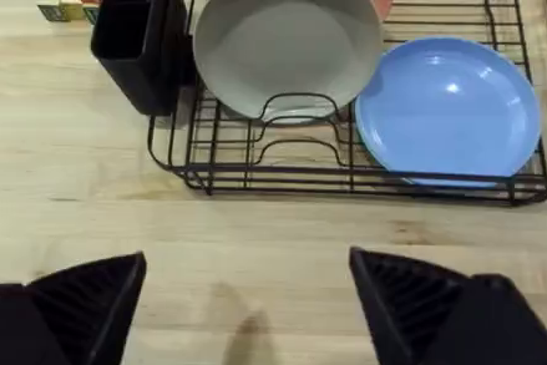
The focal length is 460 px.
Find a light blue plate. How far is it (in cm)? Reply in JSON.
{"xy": [449, 112], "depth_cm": 47.6}
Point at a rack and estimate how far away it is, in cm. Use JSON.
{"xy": [337, 187], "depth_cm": 48.5}
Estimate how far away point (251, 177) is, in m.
0.494
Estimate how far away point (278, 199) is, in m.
0.485
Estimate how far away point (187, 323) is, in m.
0.449
